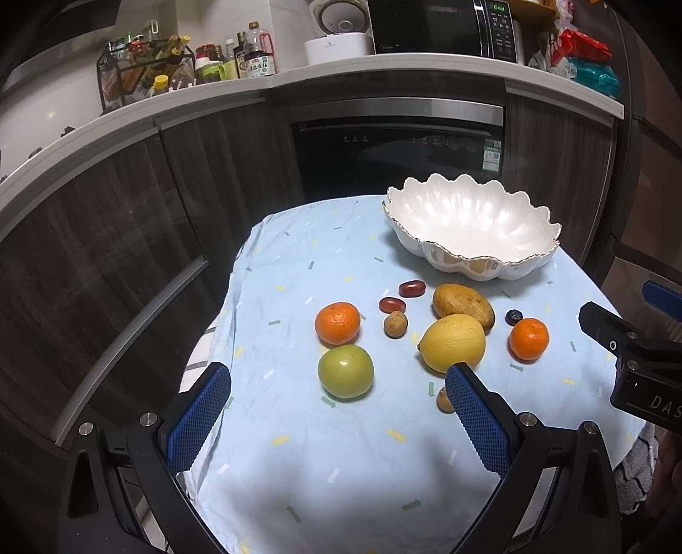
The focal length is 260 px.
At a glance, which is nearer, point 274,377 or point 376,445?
point 376,445

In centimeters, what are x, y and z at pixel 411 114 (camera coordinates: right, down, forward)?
(18.2, -42.7, 51.9)

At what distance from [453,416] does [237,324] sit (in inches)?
10.17

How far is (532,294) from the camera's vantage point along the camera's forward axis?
0.917ft

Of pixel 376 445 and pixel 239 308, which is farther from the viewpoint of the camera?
pixel 239 308

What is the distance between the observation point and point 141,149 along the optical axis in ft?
1.118

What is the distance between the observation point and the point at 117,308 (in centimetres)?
37.4

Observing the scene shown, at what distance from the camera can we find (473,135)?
487 mm

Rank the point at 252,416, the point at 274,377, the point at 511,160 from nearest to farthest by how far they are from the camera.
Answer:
the point at 252,416
the point at 274,377
the point at 511,160

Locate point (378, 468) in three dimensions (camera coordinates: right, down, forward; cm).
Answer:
(3.2, 14.1, 16.8)

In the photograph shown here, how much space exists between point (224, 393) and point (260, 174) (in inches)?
27.93

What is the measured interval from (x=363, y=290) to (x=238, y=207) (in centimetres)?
47.8

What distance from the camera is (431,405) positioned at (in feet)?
0.671

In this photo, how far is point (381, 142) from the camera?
606 millimetres

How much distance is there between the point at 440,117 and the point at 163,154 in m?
0.624

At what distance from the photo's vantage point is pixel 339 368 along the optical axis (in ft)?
0.667

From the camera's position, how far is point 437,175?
0.442 m
